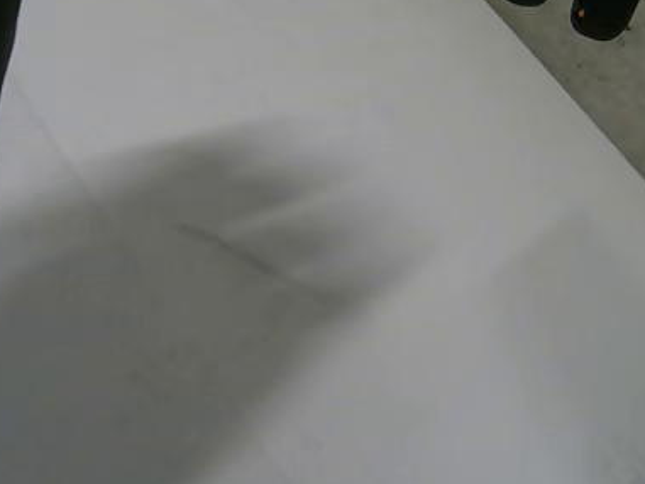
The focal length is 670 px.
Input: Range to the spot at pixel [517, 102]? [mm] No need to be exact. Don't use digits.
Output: Five hundred ten millimetres
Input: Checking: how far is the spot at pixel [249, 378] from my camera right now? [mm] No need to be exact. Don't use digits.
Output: Two hundred two millimetres
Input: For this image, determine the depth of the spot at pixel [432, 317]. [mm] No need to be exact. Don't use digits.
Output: Two hundred seventy-five millimetres
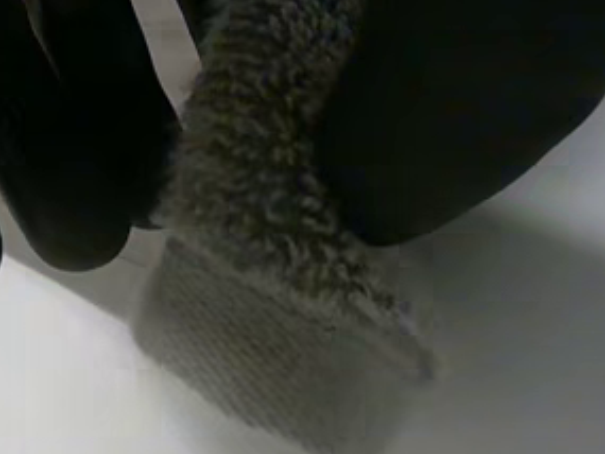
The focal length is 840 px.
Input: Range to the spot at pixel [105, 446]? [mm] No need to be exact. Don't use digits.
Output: Two hundred fifty-one millimetres
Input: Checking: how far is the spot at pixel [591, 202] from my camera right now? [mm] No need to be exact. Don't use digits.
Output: Two hundred one millimetres
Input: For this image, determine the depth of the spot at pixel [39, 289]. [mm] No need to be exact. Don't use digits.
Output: Three hundred three millimetres
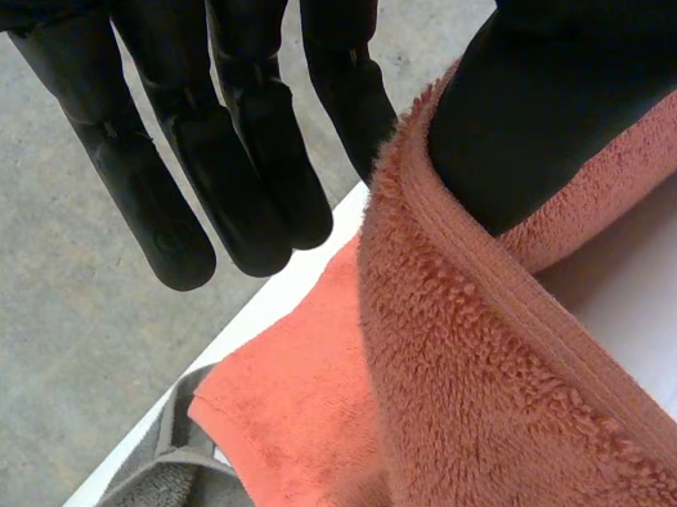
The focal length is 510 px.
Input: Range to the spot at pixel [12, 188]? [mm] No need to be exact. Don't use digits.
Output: Five hundred fifty-three millimetres
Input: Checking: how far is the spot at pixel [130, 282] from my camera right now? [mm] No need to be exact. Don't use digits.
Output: Six hundred one millimetres
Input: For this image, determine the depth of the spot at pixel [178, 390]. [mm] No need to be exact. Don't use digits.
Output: Four hundred eight millimetres
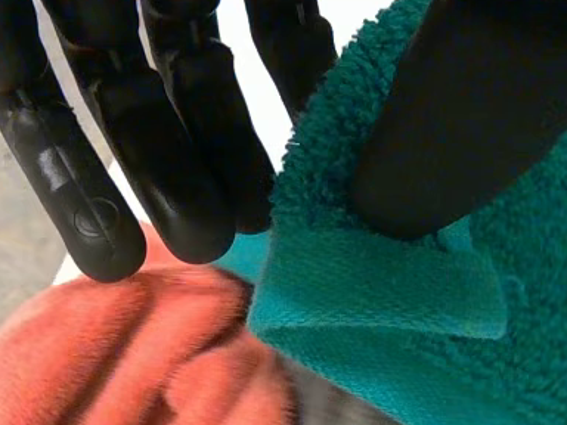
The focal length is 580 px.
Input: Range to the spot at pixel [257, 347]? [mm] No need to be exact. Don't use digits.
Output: Two hundred forty millimetres
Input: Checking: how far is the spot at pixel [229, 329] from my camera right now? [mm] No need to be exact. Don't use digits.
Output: Two hundred fifty-one millimetres
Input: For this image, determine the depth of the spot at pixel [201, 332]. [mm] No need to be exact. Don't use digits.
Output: Two hundred forty-three millimetres
